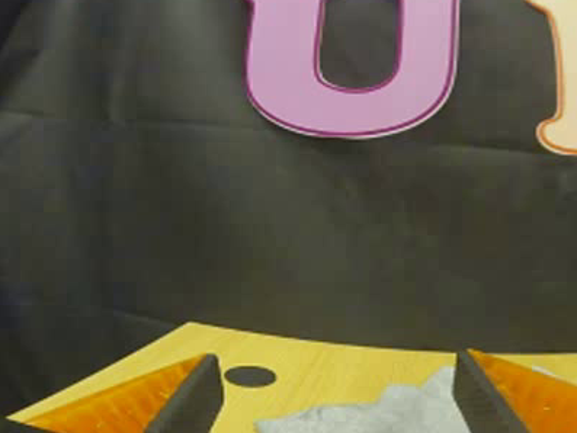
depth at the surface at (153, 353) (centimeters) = 51
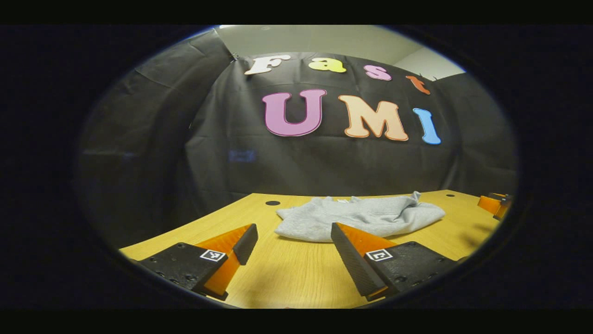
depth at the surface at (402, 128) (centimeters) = 55
